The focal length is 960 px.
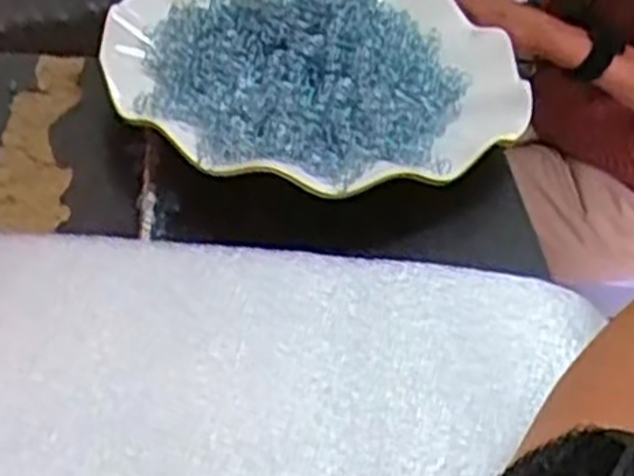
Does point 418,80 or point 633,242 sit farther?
point 633,242

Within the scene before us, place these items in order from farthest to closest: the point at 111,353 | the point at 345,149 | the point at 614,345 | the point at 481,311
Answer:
the point at 345,149
the point at 481,311
the point at 111,353
the point at 614,345

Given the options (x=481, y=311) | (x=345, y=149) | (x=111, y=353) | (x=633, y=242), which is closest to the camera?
(x=111, y=353)

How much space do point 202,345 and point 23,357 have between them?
0.179ft

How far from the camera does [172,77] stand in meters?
0.41

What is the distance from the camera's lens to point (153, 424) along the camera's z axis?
285 mm

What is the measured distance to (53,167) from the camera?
1.289 feet

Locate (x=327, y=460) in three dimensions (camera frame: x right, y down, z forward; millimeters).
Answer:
(3, 65, 281)

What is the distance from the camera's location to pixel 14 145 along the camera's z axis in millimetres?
403

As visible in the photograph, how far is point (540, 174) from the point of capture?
103.1 cm

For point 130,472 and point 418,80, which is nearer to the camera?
point 130,472

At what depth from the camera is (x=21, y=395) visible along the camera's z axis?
287 mm

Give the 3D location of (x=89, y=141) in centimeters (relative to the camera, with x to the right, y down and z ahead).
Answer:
(-9.6, -4.1, 41.2)

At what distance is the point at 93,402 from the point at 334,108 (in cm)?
16.1

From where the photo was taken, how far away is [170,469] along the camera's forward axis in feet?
0.90

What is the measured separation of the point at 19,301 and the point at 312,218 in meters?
0.11

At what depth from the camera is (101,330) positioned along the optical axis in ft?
1.01

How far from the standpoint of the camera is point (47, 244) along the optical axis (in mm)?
337

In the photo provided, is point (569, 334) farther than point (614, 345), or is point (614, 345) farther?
point (569, 334)

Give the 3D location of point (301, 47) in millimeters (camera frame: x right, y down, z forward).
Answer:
(-7, -83, 420)

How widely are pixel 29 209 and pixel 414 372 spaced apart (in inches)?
6.41

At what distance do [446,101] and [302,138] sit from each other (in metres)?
0.08

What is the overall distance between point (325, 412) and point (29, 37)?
2.262 feet
